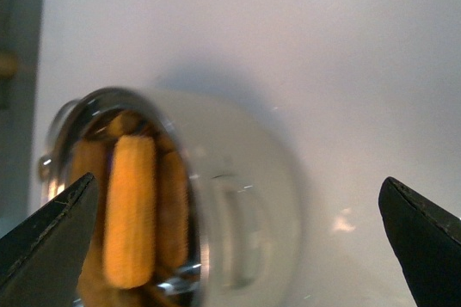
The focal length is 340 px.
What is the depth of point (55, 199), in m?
0.086
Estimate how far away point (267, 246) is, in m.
0.246
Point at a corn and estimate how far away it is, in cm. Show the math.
Pixel: (128, 244)
Edges: (128, 287), (130, 136)
Apparent span = sqrt((130 - 128)^2 + (287 - 136)^2) = 151 px
True span: about 14.3 cm
Depth = focal length * true span / apparent span = 340 * 14.3 / 151 = 32.2 cm
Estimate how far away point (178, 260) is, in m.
0.329
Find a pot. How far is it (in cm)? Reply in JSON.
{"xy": [241, 263], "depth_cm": 22.2}
